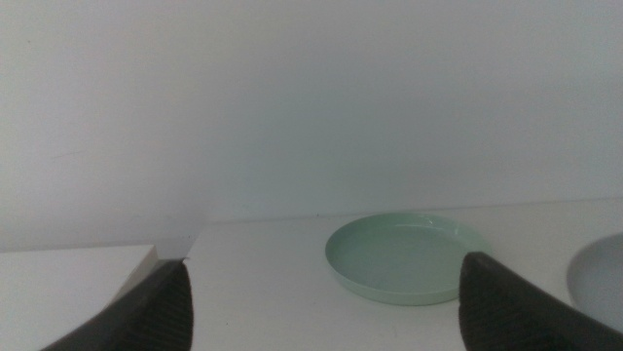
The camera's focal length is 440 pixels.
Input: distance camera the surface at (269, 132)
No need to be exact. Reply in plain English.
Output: The z-distance from the camera to the surface at (269, 132) is 62cm.
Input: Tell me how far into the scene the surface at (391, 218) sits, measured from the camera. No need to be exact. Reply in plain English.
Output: From where the picture was taken, the surface at (391, 218) is about 59cm away.
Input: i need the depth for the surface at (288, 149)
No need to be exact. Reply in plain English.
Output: The depth of the surface at (288, 149) is 62cm.
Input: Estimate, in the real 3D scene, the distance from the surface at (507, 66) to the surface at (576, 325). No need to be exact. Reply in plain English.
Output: Taking depth into account, the surface at (507, 66) and the surface at (576, 325) are 57cm apart.
